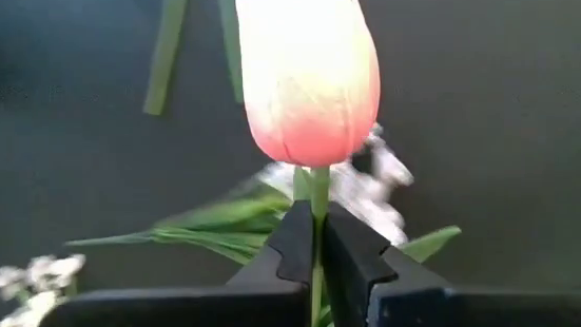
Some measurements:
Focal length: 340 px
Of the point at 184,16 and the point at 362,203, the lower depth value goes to the point at 362,203.
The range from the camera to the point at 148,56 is 32.0 cm.
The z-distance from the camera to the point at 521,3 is 20.3 cm.
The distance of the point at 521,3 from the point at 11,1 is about 53.8 cm.
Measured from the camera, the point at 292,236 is 7.8 cm away.
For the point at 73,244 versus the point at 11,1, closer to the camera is the point at 73,244.
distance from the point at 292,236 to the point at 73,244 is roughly 35.3 cm
